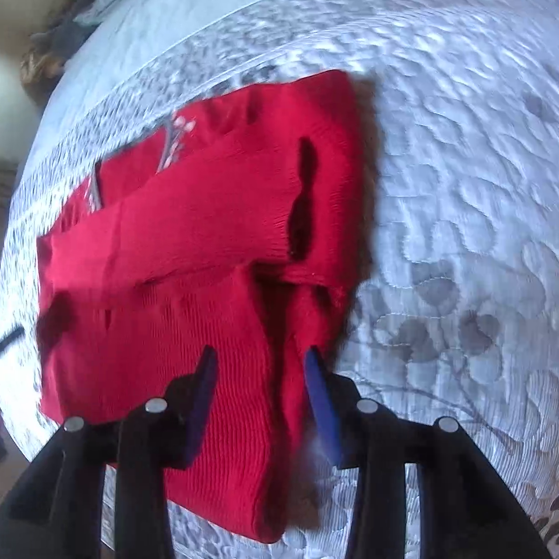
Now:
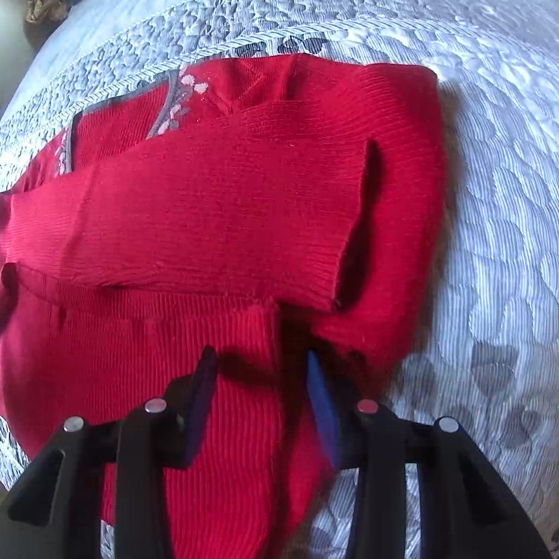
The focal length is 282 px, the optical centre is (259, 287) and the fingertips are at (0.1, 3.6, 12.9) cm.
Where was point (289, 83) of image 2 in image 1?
[250, 110]
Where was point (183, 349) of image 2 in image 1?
[200, 315]
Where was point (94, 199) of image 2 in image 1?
[123, 225]
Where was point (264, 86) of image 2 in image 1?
[233, 116]
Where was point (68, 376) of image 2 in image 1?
[116, 363]
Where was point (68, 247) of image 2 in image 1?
[107, 265]
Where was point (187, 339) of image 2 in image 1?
[202, 307]
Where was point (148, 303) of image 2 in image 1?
[173, 290]
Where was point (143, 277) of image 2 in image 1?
[165, 271]
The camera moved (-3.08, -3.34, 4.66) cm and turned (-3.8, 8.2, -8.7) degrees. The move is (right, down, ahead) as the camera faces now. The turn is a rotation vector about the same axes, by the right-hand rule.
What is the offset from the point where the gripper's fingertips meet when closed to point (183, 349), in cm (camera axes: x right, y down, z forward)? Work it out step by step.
Match in image 1: (200, 315)
Lens distortion: small
With the camera's turn undone = (200, 315) rotated by (3.8, -8.2, 8.7) degrees = (154, 284)
Disparity in y = 284 - 349 = -65 px
Pixels from centre = 284 - 287 = -3 px
Depth = (focal length · move down - pixels from centre · move ahead) / disparity = (282 · (-3.34) - (-3) · 4.66) / (-65) = (-941.88 - (-13.98)) / (-65) = -927.9 / (-65) = 14.3 cm
Right of the camera ≈ -4.1 cm
Down from the camera ≈ 3.3 cm
From the fingertips = (right, down, depth) - fingertips = (-4.1, 3.3, 14.3) - (0.1, 3.6, 12.9) = (-4.2, -0.3, 1.4) cm
Between the fingers? maybe
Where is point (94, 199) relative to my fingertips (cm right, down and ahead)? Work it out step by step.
Match in image 1: (123, 225)
Lens distortion: too large to triangulate
Depth by eye ≈ 18.3 cm
Right of the camera ≈ -12.8 cm
Down from the camera ≈ -6.8 cm
From the fingertips = (right, down, depth) - fingertips = (-12.8, -6.8, 18.3) - (0.1, 3.6, 12.9) = (-12.9, -10.4, 5.4) cm
Between the fingers? no
